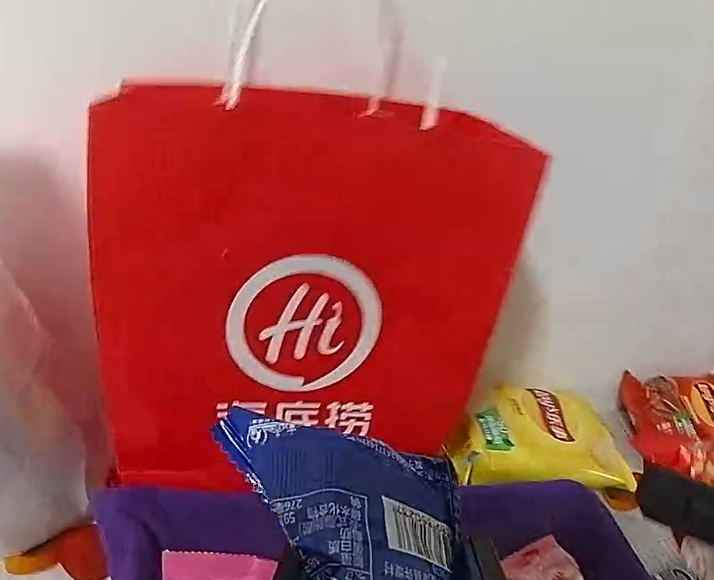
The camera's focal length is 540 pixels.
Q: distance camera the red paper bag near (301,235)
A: 0.268m
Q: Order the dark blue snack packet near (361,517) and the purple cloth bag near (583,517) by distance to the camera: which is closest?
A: The dark blue snack packet
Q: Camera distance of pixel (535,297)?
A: 0.462m
